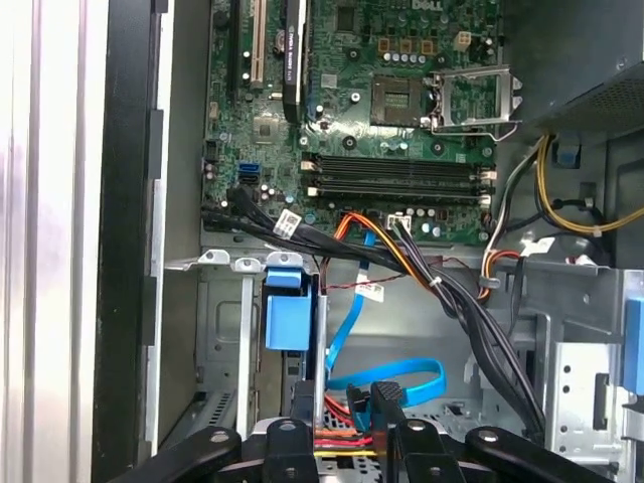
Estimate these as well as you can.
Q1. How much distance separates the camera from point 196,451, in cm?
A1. The distance from the camera to point 196,451 is 9.9 cm.

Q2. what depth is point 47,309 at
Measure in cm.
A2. Measured from the camera, point 47,309 is 34.8 cm away.

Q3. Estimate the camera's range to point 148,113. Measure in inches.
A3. Point 148,113 appears at a camera distance of 7.0 in.

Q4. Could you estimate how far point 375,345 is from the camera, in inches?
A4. From where the picture was taken, point 375,345 is about 14.1 in away.

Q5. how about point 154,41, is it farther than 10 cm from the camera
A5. yes

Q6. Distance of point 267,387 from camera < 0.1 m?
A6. no

